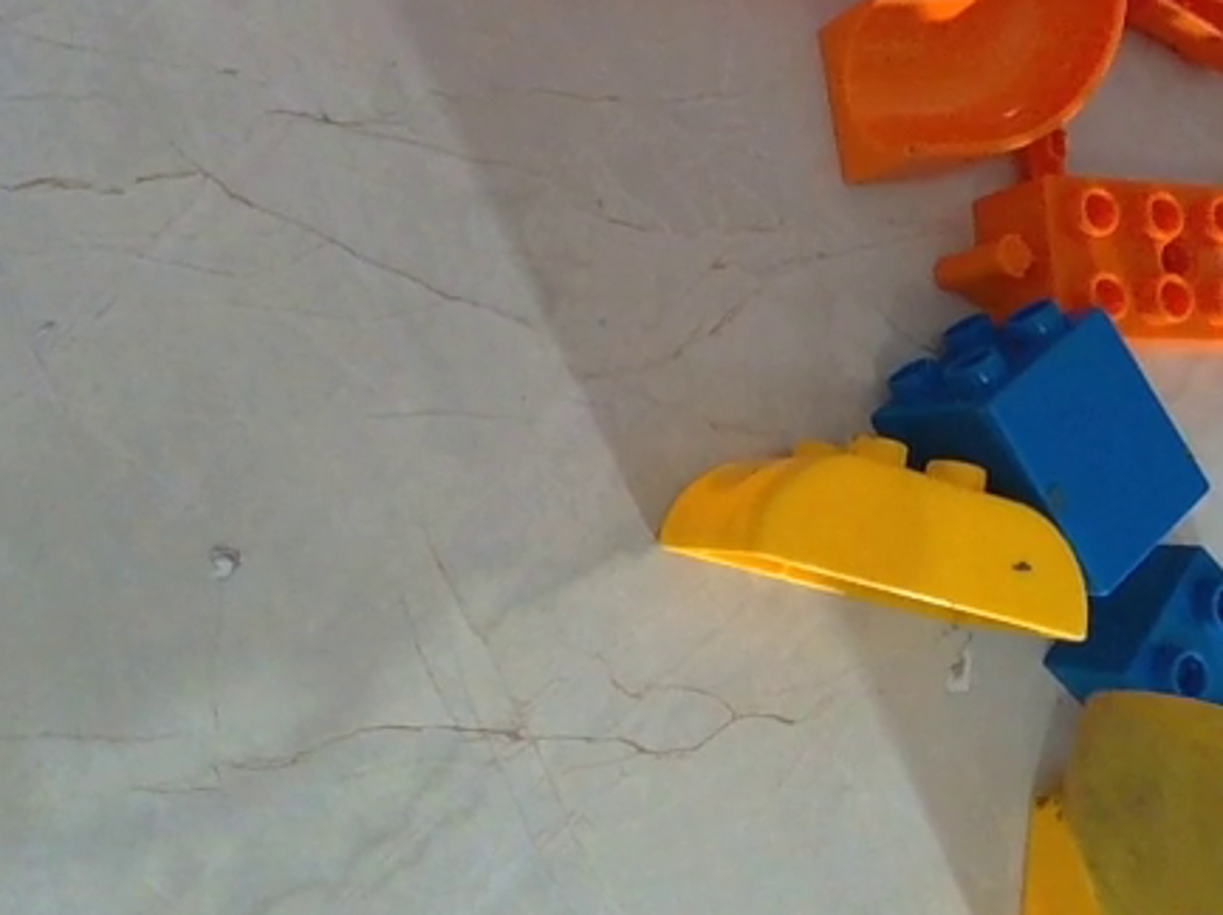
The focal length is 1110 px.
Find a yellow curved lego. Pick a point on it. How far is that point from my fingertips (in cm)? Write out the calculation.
Where the fingertips would meet: at (509, 759), depth ≈ 9.3 cm
Yellow curved lego: at (879, 537), depth ≈ 16.8 cm
Forward = object depth − fingertip depth = 16.8 − 9.3 = 7.5 cm
Right of the fingertips ≈ 5.7 cm
Down from the fingertips ≈ -0.5 cm
Distance = √(forward² + right² + down²) = √(7.5² + 5.7² + (-0.5)²) = 9.4 cm
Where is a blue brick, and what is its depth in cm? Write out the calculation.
Location: (1043, 439)
Edge pixels: (946, 332), (1166, 535)
Apparent size = √((1166 − 946)² + (535 − 332)²) = 299 px
Actual size ≈ 5.0 cm
Depth = focal length × actual size / apparent size = 1110 × 5.0 / 299 = 18.6 cm
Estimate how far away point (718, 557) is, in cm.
18.7
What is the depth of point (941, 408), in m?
0.19
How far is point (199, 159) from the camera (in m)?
0.17
